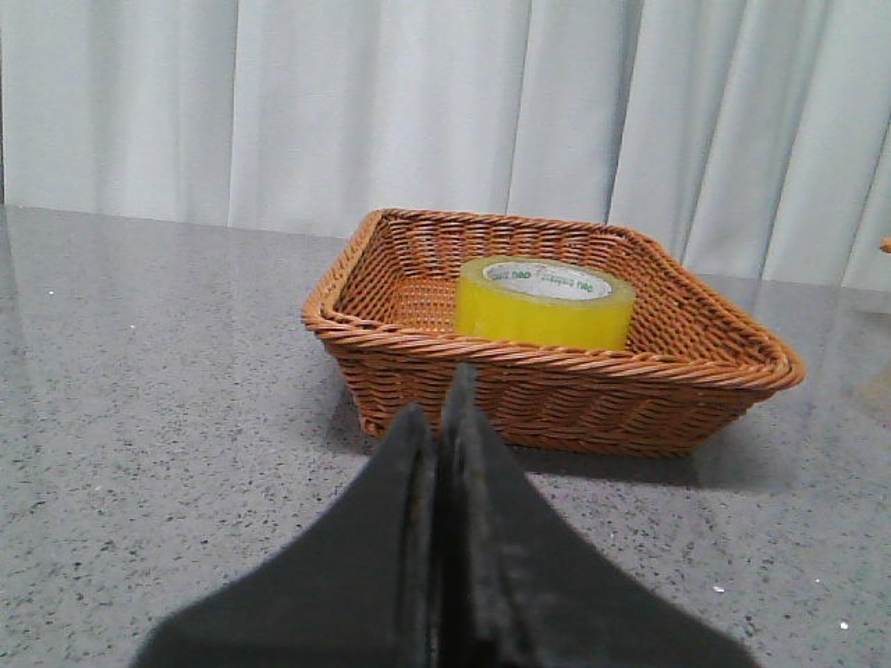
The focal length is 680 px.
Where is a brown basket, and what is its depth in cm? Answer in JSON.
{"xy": [558, 398], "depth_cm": 31.8}
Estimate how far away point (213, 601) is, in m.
0.061
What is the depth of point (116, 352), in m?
0.423
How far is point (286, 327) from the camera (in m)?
0.493
